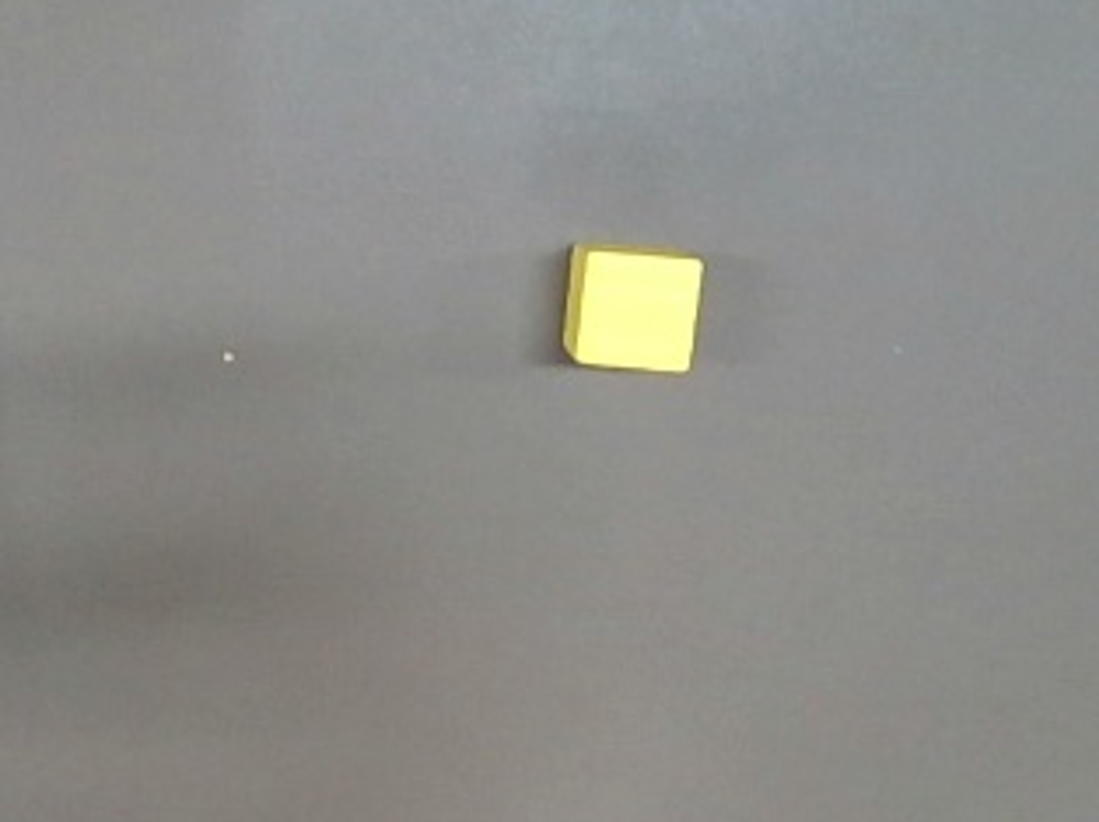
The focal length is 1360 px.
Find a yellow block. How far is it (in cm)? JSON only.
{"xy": [631, 309], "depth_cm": 58.1}
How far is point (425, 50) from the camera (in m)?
0.61
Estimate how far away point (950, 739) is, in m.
0.67
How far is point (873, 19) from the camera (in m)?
0.60
